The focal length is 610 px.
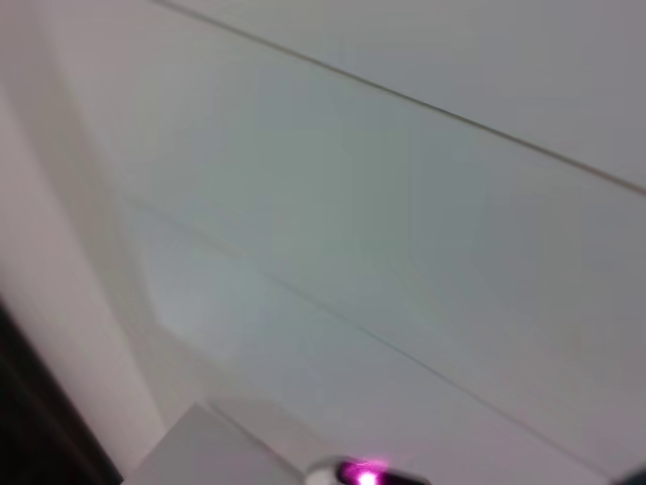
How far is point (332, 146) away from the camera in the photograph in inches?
21.60

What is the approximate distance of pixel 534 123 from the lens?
425 millimetres

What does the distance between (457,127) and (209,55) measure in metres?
0.240

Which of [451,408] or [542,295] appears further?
[451,408]

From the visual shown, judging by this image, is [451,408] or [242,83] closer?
[242,83]

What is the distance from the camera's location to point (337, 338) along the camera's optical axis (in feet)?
2.545

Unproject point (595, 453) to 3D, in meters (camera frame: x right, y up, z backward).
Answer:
(0.273, -0.215, -0.635)

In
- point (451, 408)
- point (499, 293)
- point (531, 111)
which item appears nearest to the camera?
point (531, 111)

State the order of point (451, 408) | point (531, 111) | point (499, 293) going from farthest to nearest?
point (451, 408), point (499, 293), point (531, 111)

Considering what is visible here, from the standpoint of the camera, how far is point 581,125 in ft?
1.335

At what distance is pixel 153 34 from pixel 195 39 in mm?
50

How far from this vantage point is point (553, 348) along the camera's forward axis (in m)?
0.563

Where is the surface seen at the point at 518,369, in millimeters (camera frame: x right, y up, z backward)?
(189, -125, -616)

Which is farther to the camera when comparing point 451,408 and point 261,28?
point 451,408

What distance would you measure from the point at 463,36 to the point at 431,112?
67mm

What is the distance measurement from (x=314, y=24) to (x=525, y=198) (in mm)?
209

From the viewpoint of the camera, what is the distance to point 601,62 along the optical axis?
0.374 metres

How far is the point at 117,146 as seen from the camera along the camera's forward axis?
2.464ft

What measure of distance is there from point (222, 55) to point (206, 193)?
0.706ft

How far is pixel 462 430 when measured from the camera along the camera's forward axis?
2.478ft

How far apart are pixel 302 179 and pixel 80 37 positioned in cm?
27.0

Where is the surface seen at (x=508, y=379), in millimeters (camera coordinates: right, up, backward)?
(185, -140, -637)

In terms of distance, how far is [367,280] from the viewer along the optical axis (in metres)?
0.664
